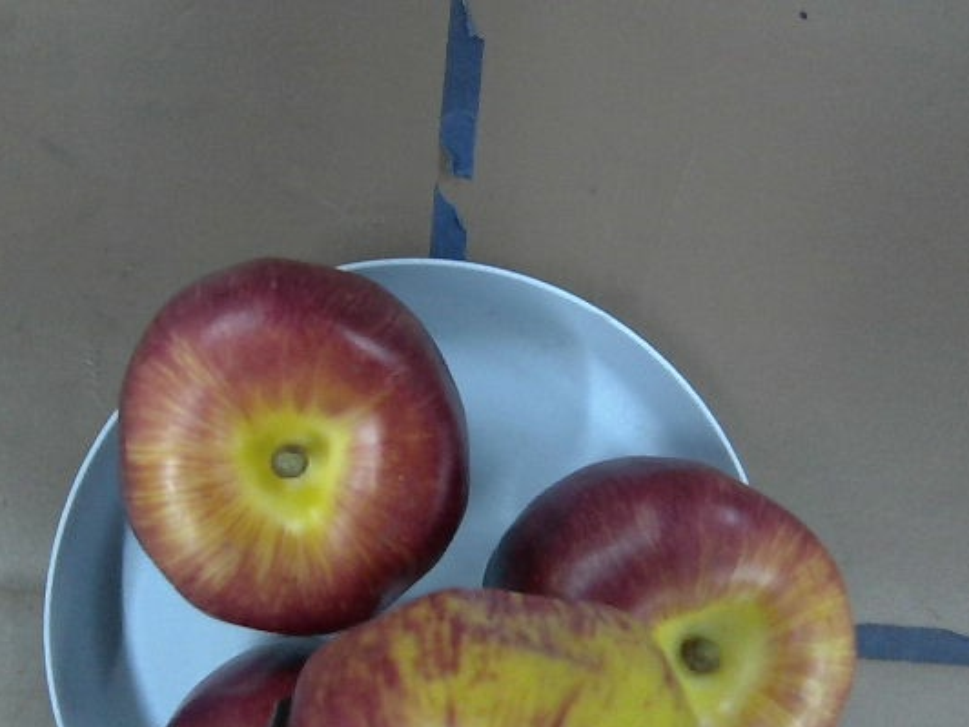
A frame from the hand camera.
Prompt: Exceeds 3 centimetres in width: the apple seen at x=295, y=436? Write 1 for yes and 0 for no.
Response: 1

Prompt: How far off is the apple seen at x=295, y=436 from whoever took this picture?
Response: Looks like 15.6 centimetres.

